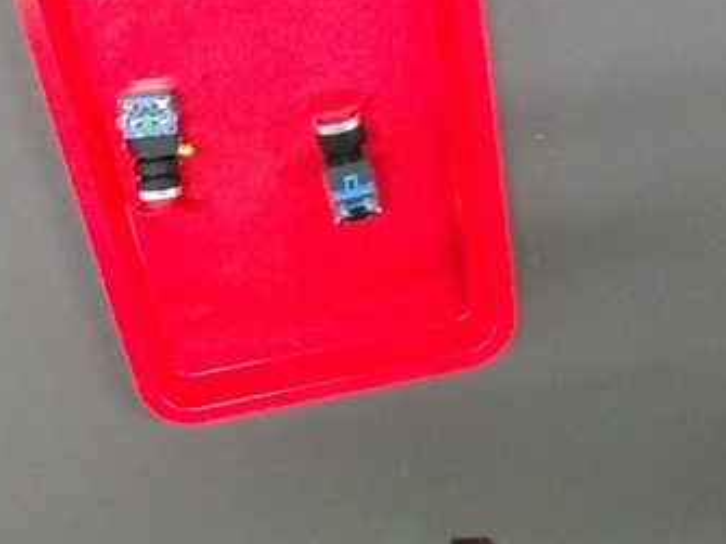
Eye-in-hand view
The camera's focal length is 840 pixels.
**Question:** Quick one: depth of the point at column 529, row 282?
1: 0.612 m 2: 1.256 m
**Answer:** 1

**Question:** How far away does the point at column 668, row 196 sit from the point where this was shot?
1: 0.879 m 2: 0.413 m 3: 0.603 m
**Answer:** 3

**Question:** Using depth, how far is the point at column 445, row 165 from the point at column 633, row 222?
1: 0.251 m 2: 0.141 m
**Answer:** 2

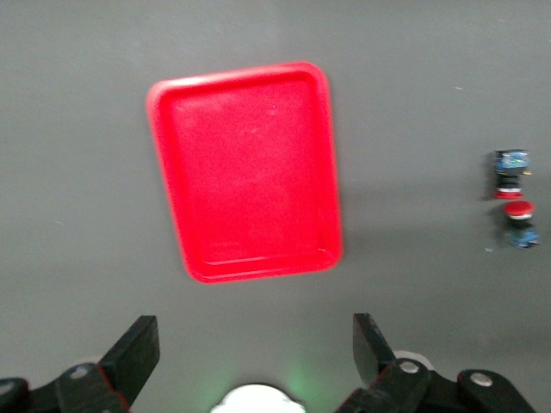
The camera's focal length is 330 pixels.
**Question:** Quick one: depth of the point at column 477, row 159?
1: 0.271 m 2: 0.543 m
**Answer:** 2

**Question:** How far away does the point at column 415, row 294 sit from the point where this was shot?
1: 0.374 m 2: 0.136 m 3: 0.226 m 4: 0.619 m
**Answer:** 4

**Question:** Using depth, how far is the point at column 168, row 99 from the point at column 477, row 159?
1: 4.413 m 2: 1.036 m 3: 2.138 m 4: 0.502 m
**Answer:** 4

